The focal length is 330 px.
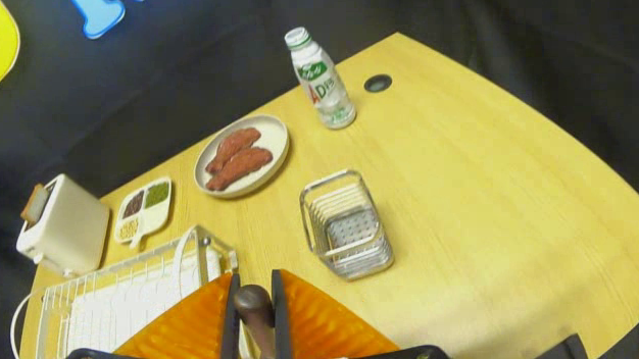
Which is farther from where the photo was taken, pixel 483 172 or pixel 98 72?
pixel 98 72

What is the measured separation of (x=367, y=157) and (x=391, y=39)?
0.373m

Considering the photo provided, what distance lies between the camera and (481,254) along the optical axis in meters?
0.319

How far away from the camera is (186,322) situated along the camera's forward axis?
9.8cm

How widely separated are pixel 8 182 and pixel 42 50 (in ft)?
1.591

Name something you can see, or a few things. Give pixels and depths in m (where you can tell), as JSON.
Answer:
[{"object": "white wire dish rack", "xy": [105, 315]}, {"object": "wooden table", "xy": [513, 243], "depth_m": 0.307}, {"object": "white toaster", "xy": [64, 225], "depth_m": 0.512}, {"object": "small divided dish", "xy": [143, 207], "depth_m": 0.618}, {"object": "small wire basket", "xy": [346, 227]}, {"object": "plastic bottle", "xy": [322, 80], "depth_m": 0.471}]

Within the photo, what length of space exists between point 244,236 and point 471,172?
1.082ft

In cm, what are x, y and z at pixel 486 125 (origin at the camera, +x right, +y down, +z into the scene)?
(23.4, -7.6, 41.8)

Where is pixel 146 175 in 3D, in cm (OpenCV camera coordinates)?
(-41.7, -0.2, 73.7)

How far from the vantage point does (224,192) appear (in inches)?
20.92

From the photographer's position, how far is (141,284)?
0.485m

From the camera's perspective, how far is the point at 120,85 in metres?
0.605

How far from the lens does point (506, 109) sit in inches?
16.36

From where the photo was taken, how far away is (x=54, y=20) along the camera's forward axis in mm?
451

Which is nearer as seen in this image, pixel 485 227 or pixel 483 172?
pixel 485 227

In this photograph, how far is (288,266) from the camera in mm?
417

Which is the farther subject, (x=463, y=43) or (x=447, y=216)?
(x=463, y=43)

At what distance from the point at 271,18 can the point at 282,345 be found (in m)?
0.682
